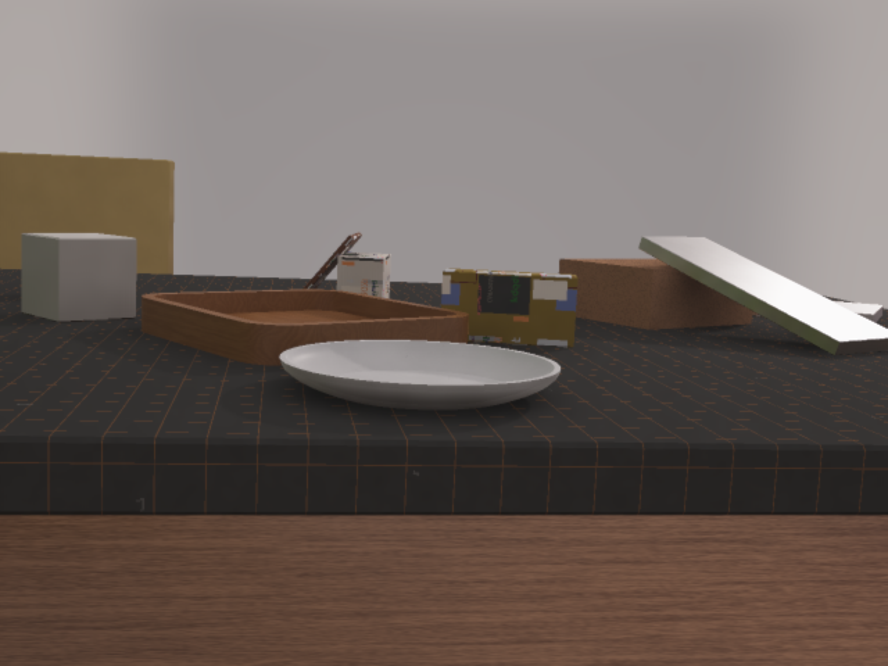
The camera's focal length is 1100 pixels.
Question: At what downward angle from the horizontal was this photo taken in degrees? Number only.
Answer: 7

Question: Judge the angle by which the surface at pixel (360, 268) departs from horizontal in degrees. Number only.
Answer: 90

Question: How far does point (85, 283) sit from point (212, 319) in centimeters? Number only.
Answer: 15

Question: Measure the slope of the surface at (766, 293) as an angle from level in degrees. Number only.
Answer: 17

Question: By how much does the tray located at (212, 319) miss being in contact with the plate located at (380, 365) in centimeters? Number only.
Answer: 2

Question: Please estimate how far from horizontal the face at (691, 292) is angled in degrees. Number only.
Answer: 90

